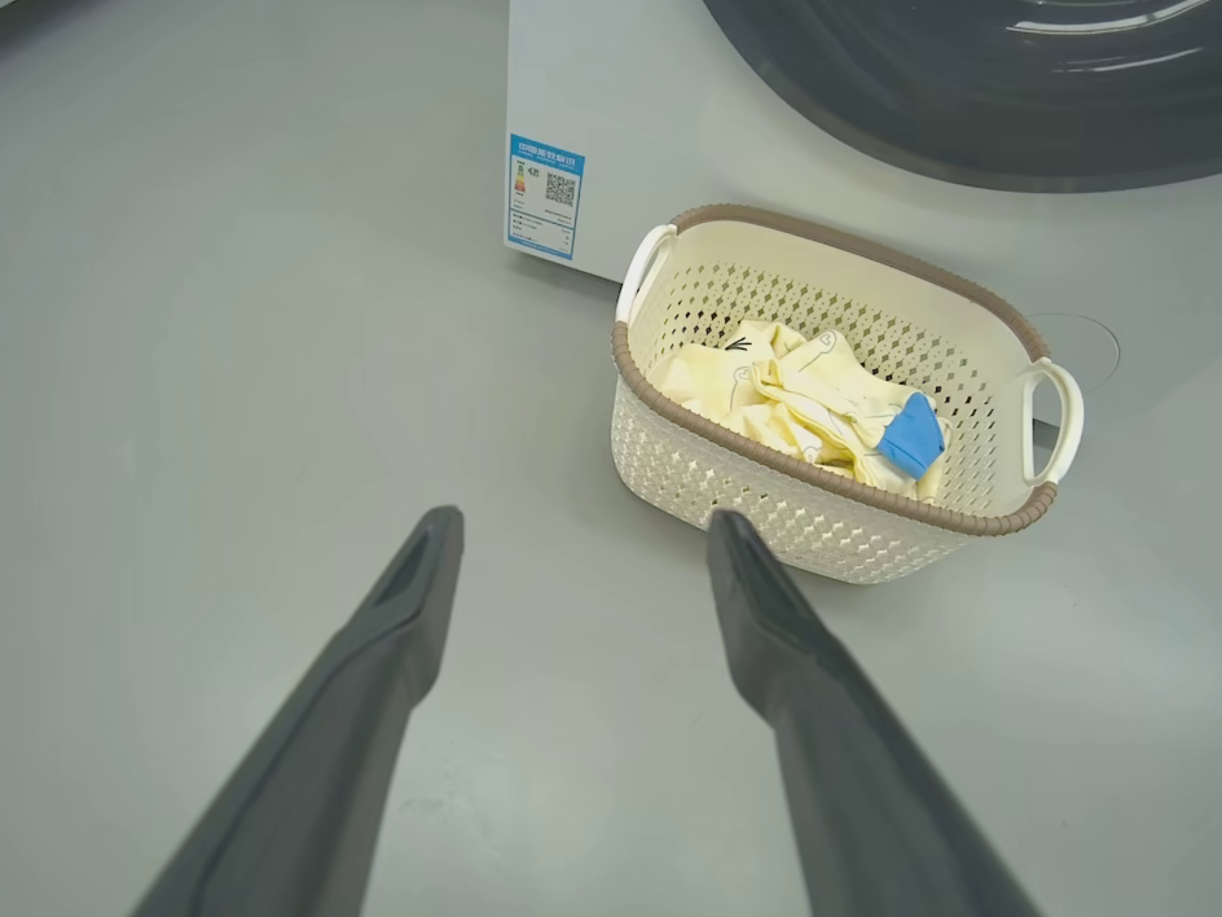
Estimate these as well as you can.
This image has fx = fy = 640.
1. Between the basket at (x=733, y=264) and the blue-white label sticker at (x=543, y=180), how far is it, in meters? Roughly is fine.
Looks like 0.18 meters.
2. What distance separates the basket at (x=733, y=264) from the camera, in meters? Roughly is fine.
Roughly 0.52 meters from the viewpoint.
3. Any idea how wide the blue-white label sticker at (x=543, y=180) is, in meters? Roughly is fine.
I'd estimate 0.06 meters.
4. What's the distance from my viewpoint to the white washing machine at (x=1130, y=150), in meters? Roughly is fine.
I'd say 0.35 meters.
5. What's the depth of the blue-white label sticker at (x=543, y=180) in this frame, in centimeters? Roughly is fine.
The blue-white label sticker at (x=543, y=180) sits about 54 centimeters away.
